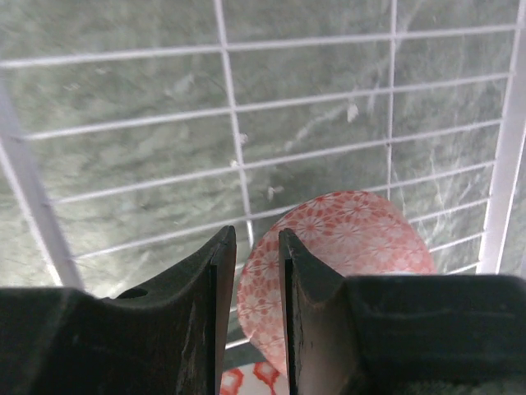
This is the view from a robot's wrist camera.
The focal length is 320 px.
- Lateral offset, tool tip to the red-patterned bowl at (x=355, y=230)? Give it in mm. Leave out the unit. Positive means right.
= 47
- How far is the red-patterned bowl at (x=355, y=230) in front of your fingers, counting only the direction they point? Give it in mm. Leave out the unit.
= 9
